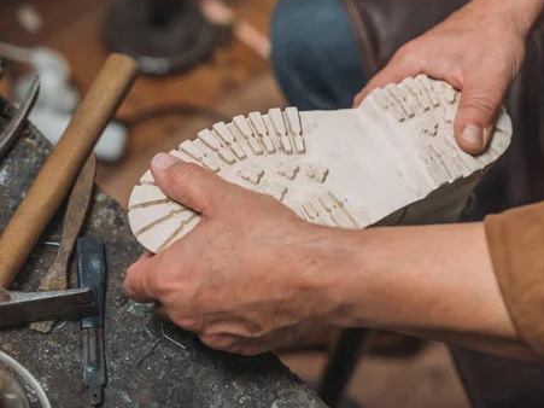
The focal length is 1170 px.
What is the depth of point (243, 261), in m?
0.79
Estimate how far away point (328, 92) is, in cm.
120.2
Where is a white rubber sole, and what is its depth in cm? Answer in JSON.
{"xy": [334, 162], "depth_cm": 87.2}
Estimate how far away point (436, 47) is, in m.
0.95
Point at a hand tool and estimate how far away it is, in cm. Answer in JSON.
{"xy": [69, 235], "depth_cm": 88.3}
